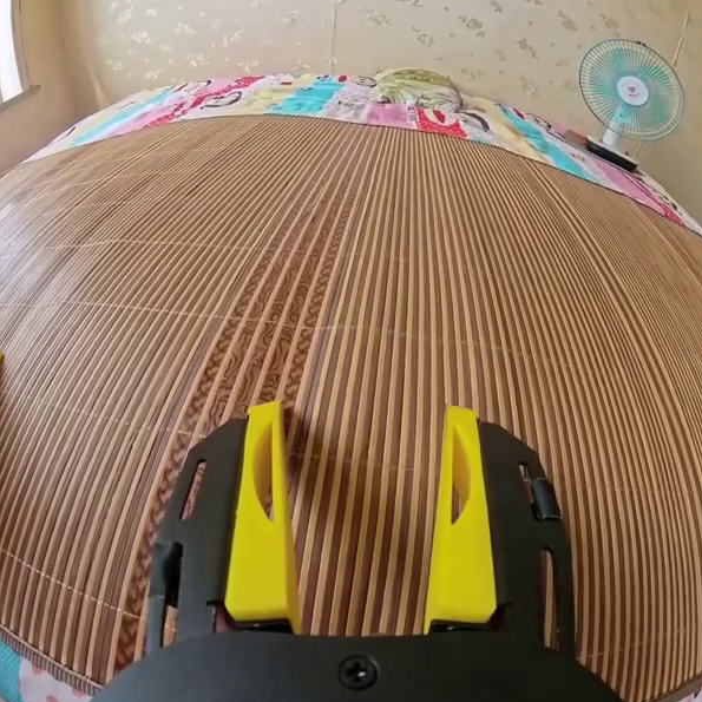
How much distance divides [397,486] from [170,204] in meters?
0.322

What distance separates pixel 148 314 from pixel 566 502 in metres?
0.264

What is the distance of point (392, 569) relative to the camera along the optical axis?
111 mm

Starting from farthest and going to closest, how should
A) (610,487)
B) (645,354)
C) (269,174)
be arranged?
1. (269,174)
2. (645,354)
3. (610,487)

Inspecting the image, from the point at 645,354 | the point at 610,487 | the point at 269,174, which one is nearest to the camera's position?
the point at 610,487

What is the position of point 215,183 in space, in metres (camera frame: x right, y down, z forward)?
(-0.140, -0.181, 0.318)

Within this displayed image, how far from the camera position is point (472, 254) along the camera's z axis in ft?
0.860

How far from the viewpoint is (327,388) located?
0.538 feet

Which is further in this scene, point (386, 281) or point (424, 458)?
point (386, 281)

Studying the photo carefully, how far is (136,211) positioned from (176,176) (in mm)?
84

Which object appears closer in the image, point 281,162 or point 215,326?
point 215,326

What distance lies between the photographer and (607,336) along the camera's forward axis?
0.221m

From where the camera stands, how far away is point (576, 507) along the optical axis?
0.433 feet

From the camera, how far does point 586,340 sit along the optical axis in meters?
0.214

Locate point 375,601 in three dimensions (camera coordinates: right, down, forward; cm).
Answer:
(0.9, 9.4, 10.2)

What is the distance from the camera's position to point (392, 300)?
0.696ft

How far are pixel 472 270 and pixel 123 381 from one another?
24.6 centimetres

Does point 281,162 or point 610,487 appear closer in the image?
point 610,487

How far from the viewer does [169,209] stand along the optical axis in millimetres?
281

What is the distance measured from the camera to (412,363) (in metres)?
0.179

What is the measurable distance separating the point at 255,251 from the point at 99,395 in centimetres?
14.3

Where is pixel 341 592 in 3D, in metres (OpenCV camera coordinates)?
(-0.004, 0.091, 0.103)

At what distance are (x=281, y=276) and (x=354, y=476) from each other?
14.1 cm
